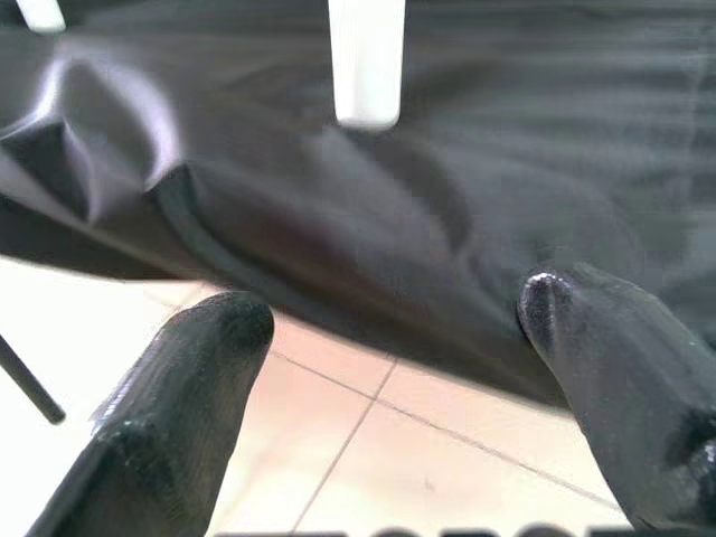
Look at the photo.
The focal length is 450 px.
- pixel of the dark cloth: column 448, row 224
